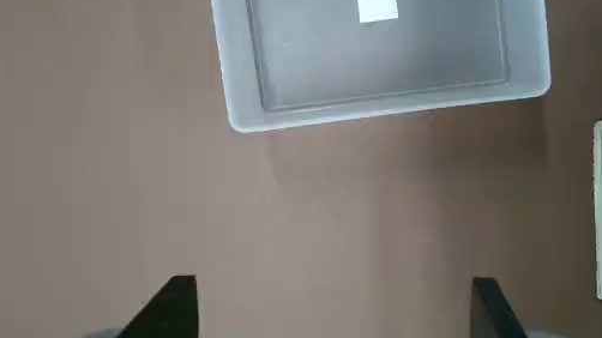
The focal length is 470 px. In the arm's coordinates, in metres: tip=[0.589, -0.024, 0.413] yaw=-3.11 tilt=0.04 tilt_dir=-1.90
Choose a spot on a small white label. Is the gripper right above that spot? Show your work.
Small white label: at (377, 4)
Spot straight below the gripper: (356, 143)
Offset right in the image ~ 0.026 m
Offset up in the image ~ 0.167 m
Image right, in the arm's axes = (cos(yaw), sin(yaw)) = (cos(-3.11), sin(-3.11)) = (-1.000, -0.032)
Image up, in the arm's axes = (-sin(yaw), cos(yaw)) = (0.032, -1.000)
Move = offset right * image right + offset up * image up = 0.026 * (-1.000, -0.032) + 0.167 * (0.032, -1.000) = (-0.021, -0.168) m
New position = tip + move = (0.589, -0.024) + (-0.021, -0.168) = (0.568, -0.192) m
Distance to move = sqrt((-0.021)**2 + (-0.168)**2) = 0.169 m
Lined up (within 0.02 m)? 0.169 >= 0.02, so no
